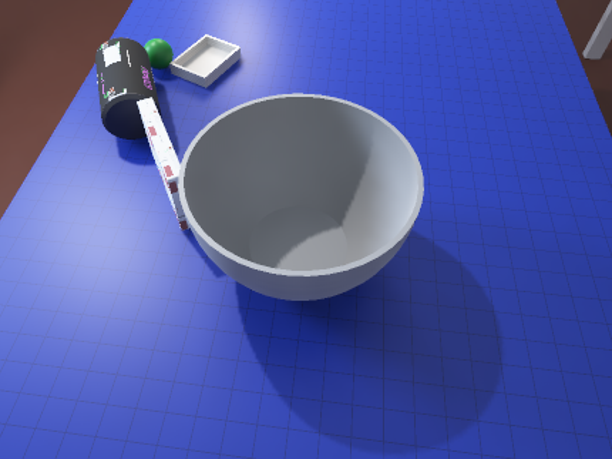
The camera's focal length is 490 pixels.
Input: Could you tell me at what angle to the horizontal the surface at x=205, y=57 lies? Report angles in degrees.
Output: 1
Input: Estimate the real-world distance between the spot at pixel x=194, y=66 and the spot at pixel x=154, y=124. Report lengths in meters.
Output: 0.216
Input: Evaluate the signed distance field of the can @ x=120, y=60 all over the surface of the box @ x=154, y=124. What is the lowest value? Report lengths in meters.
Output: 0.026
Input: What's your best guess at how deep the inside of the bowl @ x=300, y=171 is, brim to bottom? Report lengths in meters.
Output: 0.106
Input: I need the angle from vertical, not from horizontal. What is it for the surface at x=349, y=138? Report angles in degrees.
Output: 15
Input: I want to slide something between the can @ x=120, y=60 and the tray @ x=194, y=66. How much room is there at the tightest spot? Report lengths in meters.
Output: 0.026
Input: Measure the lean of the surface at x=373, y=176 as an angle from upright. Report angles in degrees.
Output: 23
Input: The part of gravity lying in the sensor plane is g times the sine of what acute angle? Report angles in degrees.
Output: 36
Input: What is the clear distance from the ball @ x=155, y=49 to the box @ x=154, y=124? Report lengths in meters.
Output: 0.146
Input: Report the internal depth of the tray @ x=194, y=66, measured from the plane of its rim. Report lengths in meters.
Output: 0.013
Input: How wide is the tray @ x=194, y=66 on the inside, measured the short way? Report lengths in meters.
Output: 0.053
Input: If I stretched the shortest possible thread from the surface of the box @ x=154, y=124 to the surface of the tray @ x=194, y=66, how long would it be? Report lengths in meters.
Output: 0.121
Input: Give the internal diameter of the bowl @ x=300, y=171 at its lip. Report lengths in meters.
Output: 0.191
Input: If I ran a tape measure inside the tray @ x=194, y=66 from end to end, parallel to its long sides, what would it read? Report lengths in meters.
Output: 0.074
